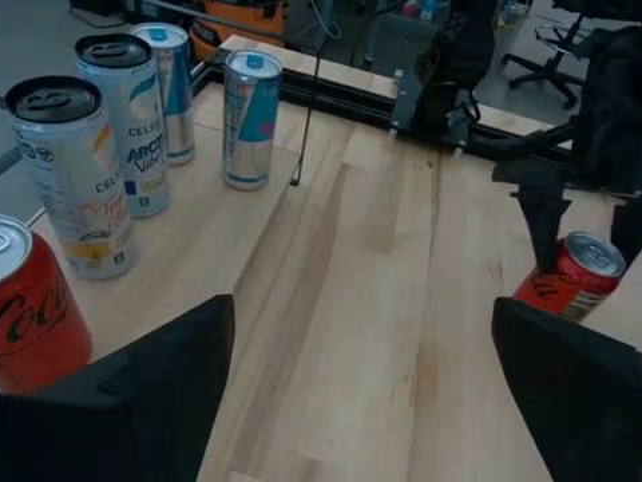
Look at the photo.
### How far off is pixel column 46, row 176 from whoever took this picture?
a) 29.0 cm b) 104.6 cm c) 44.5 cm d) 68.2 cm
a

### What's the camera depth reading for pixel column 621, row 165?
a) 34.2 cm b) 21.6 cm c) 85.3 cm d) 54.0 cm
a

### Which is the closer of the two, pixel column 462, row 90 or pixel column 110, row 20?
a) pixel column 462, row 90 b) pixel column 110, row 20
a

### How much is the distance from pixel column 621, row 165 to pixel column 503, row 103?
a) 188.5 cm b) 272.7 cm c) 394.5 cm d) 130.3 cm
b

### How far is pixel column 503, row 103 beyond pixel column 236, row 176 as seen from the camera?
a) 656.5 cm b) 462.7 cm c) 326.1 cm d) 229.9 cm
d

